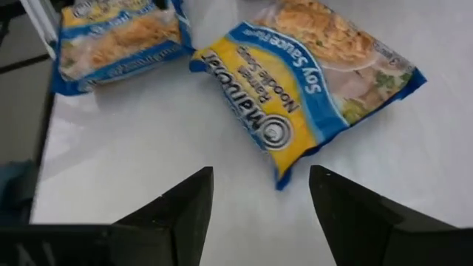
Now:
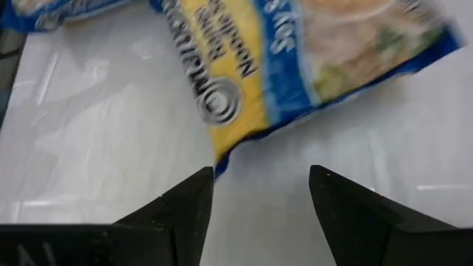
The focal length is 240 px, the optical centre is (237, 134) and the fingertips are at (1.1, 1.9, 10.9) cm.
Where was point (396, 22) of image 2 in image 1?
[385, 69]
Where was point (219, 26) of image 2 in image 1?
[261, 78]
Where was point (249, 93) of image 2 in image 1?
[296, 123]
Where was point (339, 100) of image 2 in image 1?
[359, 122]
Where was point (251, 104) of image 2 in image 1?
[300, 131]
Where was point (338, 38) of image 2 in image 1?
[349, 82]
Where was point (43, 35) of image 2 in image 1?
[78, 96]
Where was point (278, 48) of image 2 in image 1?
[311, 90]
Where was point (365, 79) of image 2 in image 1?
[374, 107]
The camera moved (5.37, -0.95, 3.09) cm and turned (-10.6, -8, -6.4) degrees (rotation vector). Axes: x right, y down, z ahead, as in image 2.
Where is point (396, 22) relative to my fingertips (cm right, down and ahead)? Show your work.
In image 1: (385, 69)
Lens distortion: small
Corrected for the turn = (385, 69) rotated by (10.6, 8, 6.4) degrees = (460, 30)
Parallax in x = 460 - 396 = 64 px
Pixels from centre = 460 - 237 = 223 px
Depth = (focal length * move right - pixels from centre * move ahead) / parallax = (240 * 5.37 - 223 * 3.09) / 64 = (1288.8 - 689.07) / 64 = 599.73 / 64 = 9.4 cm
Right of the camera = (x - centre x) * depth / focal length = (396 - 237) * 9.4 / 240 = 6.2 cm
Down from the camera = (y - centre y) * depth / focal length = (22 - 134) * 9.4 / 240 = -4.4 cm
From the fingertips = (right, down, depth) - fingertips = (6.2, -4.4, 9.4) - (1.1, 1.9, 10.9) = (5.1, -6.3, -1.5) cm
Between the fingers? no
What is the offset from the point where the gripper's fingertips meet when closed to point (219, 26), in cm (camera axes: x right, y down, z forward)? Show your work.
In image 1: (261, 78)
Lens distortion: small
Corrected for the turn = (261, 78) rotated by (10.6, 8, 6.4) degrees = (308, 32)
Parallax in x = 308 - 219 = 89 px
Pixels from centre = 308 - 237 = 71 px
Depth = (focal length * move right - pixels from centre * move ahead) / parallax = (240 * 5.37 - 71 * 3.09) / 89 = (1288.8 - 219.39) / 89 = 1069.41 / 89 = 12.0 cm
Right of the camera = (x - centre x) * depth / focal length = (219 - 237) * 12.0 / 240 = -0.9 cm
Down from the camera = (y - centre y) * depth / focal length = (26 - 134) * 12.0 / 240 = -5.4 cm
From the fingertips = (right, down, depth) - fingertips = (-0.9, -5.4, 12.0) - (1.1, 1.9, 10.9) = (-2.0, -7.3, 1.1) cm
Between the fingers? no
